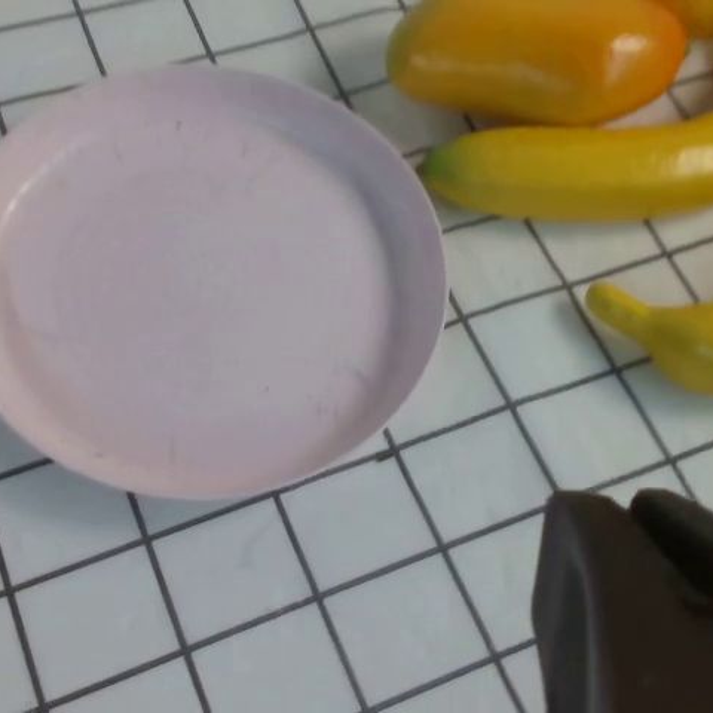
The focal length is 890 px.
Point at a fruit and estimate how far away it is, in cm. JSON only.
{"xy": [569, 63], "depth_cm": 35.3}
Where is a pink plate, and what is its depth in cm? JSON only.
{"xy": [196, 275], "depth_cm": 36.0}
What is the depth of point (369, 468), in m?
0.33
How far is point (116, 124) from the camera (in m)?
0.38
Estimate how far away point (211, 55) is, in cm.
41.1
